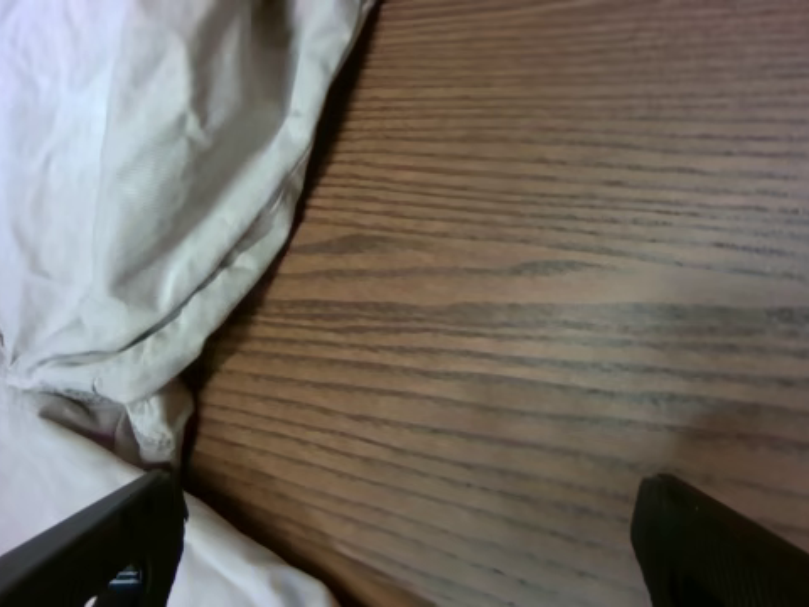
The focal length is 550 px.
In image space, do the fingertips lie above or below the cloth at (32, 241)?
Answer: below
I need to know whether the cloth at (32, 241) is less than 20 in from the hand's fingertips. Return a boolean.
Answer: true
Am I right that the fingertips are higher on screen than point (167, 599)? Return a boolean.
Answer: true
